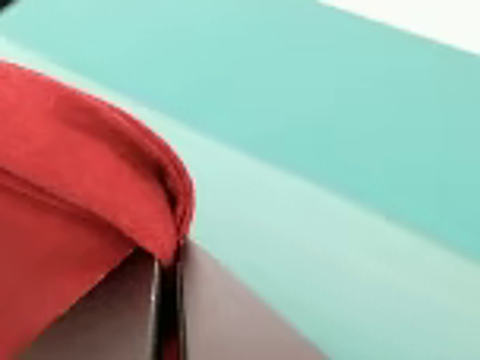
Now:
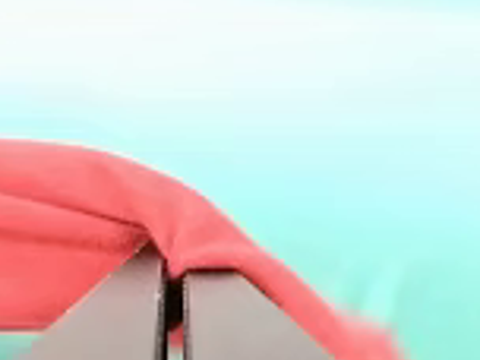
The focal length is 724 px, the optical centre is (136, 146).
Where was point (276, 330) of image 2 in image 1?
on the gripper
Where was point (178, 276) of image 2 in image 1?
on the gripper
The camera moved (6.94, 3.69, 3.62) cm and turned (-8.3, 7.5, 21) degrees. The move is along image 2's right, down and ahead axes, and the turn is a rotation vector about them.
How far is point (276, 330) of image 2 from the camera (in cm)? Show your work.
In image 1: it moves with the camera, so can't triangulate
Estimated depth ≈ 11.9 cm
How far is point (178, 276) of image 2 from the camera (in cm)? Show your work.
In image 1: it moves with the camera, so can't triangulate
Estimated depth ≈ 14.9 cm
